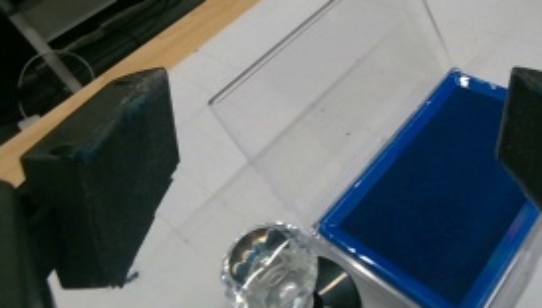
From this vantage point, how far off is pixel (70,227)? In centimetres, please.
7.4 cm
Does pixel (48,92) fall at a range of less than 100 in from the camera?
yes
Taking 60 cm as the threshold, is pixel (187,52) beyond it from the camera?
no
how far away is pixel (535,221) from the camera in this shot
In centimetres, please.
18.5 cm
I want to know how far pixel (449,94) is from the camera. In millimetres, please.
245 mm
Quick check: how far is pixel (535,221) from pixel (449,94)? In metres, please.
0.090 m
